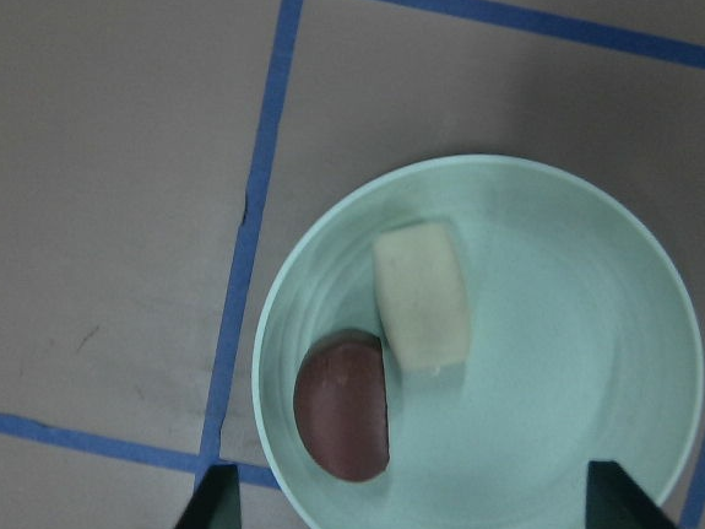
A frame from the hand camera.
**Give me the direct distance from the mint-green plate at pixel column 557, row 381 to the pale cream bun at pixel column 424, row 295. Reply in plain English.**
distance from the mint-green plate at pixel column 557, row 381 to the pale cream bun at pixel column 424, row 295 is roughly 7.8 centimeters

**Give me the range from the camera to point column 289, row 355. Reply in plain English.**
Measured from the camera, point column 289, row 355 is 26.8 centimeters away.

**From the camera, how far is the dark reddish-brown bun at pixel column 343, row 406? Reply in plain English.**
The dark reddish-brown bun at pixel column 343, row 406 has a depth from the camera of 23.5 centimeters.

**Can you tell how far the pale cream bun at pixel column 424, row 295 is from the camera? Reply in plain English.**
From where the picture was taken, the pale cream bun at pixel column 424, row 295 is about 25.9 centimeters away.

**Tell me the distance between the camera and point column 38, row 76. Reply in plain English.**
Along the camera's viewing axis, point column 38, row 76 is 27.3 centimeters out.

